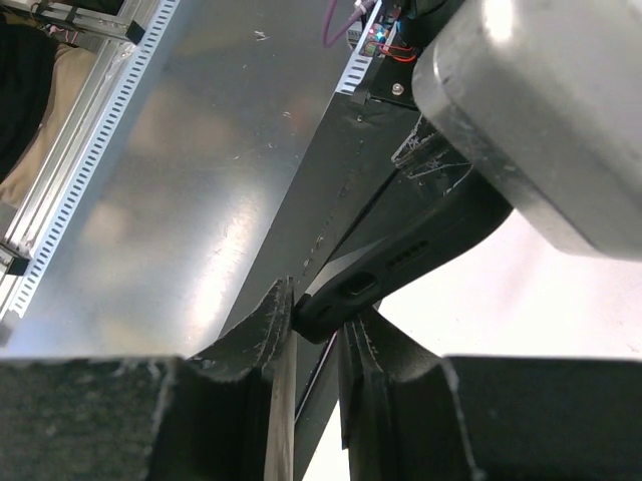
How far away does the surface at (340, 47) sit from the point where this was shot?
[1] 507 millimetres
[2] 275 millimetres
1
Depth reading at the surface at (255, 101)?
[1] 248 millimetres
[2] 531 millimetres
2
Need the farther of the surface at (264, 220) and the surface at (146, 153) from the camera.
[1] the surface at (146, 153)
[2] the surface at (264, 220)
1
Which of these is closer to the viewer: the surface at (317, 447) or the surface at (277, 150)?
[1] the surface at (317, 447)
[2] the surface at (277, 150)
1
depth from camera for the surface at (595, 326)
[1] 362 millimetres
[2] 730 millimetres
1
